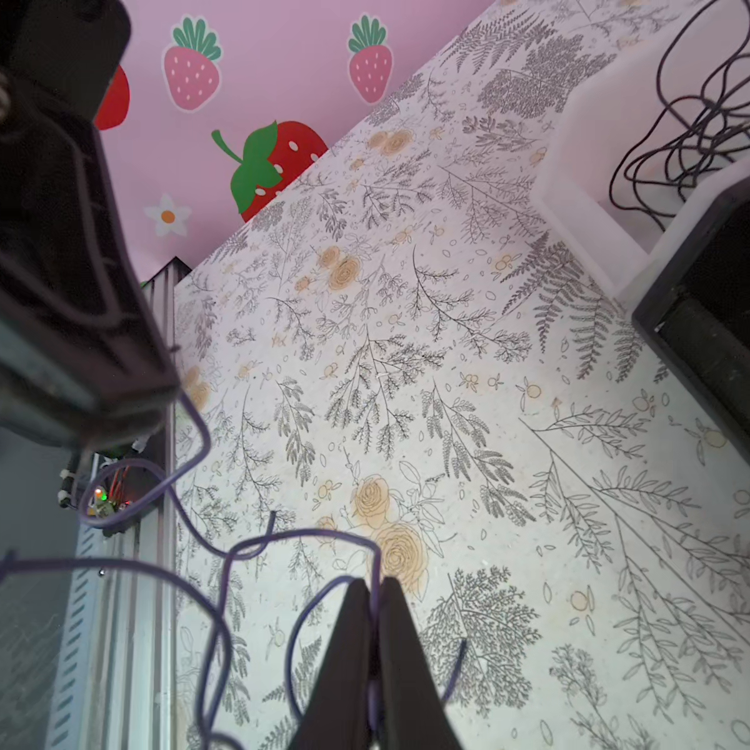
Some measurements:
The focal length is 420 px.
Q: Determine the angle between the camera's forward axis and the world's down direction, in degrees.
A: 44 degrees
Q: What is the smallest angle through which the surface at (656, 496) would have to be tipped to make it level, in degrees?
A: 0 degrees
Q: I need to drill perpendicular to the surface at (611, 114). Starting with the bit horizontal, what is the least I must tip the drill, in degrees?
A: 9 degrees
